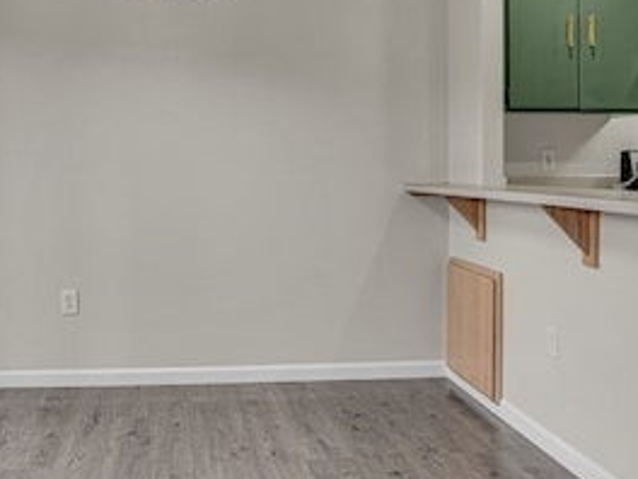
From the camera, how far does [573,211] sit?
287cm

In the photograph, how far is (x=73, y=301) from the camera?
147 inches

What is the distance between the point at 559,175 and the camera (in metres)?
4.18

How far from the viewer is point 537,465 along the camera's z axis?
304 cm

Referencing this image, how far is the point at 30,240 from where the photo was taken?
3663 mm

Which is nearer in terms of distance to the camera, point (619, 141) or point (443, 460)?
point (443, 460)

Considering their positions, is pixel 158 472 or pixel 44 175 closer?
pixel 158 472

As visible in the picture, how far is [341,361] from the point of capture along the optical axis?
405 centimetres

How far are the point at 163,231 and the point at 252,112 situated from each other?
2.50 feet

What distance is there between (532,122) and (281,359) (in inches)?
71.4

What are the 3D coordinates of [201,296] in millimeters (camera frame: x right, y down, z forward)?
(-612, 287, 3869)

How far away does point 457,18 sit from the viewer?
3.87 m

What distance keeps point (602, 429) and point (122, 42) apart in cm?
268

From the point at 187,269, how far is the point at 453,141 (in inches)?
60.0

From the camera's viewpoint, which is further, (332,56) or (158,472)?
(332,56)

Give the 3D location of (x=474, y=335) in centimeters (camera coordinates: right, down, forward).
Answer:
(72, 44, 378)

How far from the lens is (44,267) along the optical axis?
12.1 ft

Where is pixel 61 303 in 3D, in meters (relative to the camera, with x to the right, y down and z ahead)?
(-1.31, 0.32, 3.72)

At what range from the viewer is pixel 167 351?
3864 mm

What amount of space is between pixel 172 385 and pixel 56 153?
4.32 ft

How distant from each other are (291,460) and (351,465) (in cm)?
23
